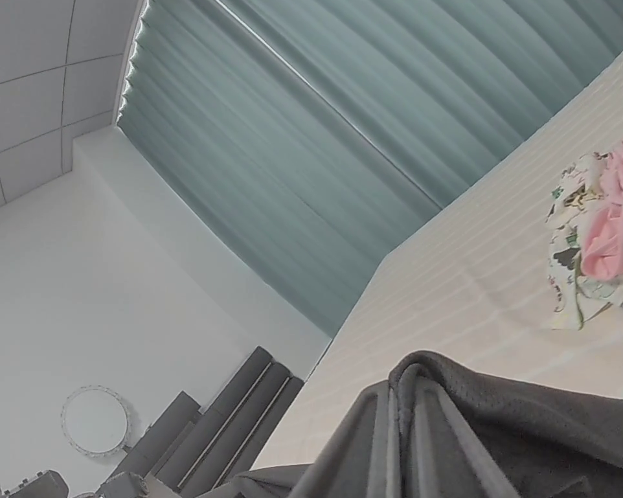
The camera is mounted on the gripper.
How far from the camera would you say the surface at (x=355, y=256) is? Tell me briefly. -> The estimated depth of the surface at (x=355, y=256) from the camera is 232.2 cm.
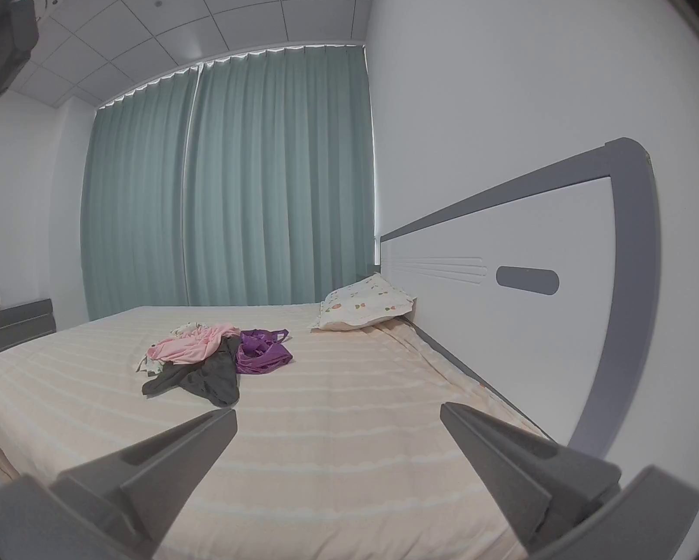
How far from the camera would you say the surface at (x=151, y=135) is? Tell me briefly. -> The estimated depth of the surface at (x=151, y=135) from the camera is 157.1 cm.
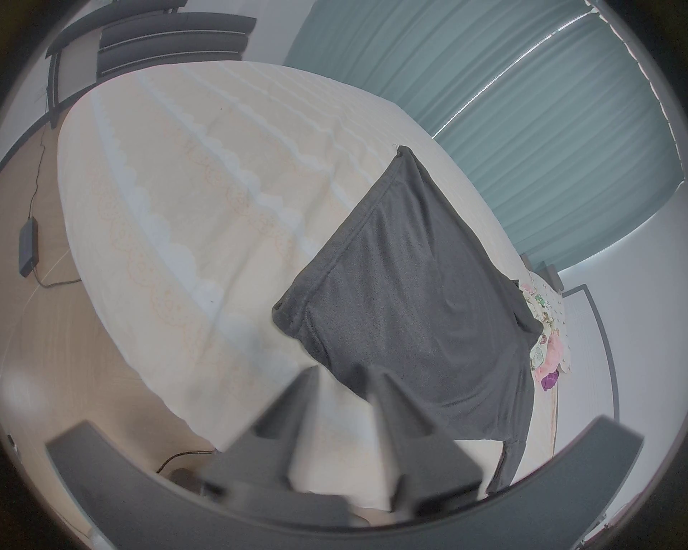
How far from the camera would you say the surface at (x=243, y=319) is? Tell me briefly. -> The estimated depth of the surface at (x=243, y=319) from the camera is 9.3 cm.
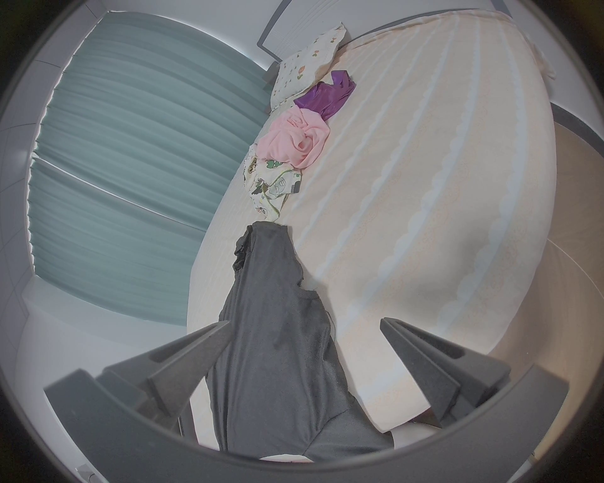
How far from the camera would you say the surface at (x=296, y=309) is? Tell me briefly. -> The estimated depth of the surface at (x=296, y=309) from the camera is 22.2 cm.
